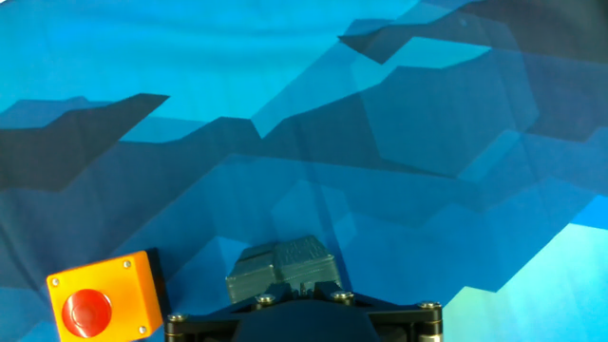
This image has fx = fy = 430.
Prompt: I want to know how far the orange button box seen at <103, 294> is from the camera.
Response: I'd say 36 centimetres.

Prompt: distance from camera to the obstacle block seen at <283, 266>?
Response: It's roughly 30 centimetres from the lens.

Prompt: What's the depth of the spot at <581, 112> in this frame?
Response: I'd say 45 centimetres.

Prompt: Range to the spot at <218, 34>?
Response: 45 centimetres or so.

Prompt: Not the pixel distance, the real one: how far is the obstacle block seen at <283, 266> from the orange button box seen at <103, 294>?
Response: roughly 17 centimetres

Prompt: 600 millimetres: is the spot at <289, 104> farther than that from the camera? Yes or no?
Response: no

